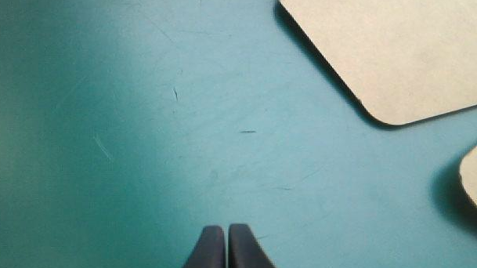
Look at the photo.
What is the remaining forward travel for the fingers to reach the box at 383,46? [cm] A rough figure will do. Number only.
16

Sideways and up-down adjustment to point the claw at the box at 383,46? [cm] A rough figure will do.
10 right and 5 up

